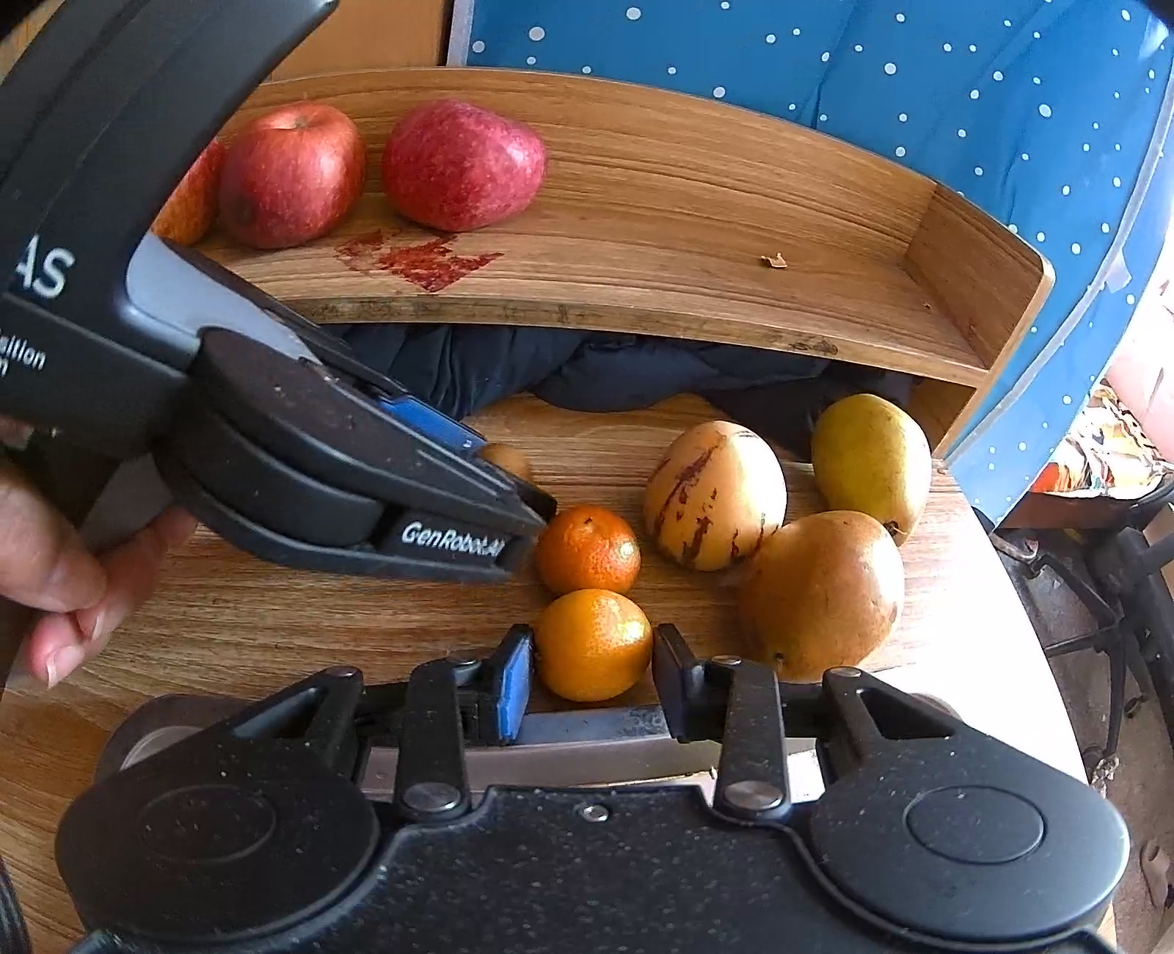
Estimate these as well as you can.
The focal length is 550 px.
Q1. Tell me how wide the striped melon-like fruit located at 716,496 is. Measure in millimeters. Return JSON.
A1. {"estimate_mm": 52}

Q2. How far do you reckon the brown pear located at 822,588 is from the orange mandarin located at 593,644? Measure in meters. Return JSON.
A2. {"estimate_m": 0.072}

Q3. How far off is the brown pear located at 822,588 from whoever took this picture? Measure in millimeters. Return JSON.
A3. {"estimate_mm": 155}

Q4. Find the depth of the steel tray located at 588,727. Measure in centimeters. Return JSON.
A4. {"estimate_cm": 14.5}

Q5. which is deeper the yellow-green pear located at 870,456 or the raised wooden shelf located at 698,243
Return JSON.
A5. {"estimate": "raised wooden shelf"}

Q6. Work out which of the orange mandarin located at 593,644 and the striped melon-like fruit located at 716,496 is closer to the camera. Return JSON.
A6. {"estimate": "orange mandarin"}

